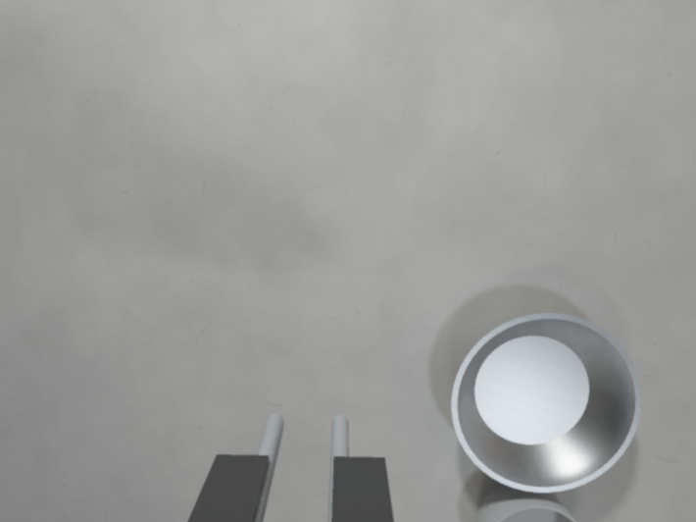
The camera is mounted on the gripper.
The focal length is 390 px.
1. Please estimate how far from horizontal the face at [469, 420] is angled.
About 49°.
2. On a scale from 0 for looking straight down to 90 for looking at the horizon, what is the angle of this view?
About 6°.
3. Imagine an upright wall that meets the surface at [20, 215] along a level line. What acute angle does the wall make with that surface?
About 90°.
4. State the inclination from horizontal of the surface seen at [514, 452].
About 46°.
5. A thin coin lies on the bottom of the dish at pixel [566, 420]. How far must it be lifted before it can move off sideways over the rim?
About 18 mm.
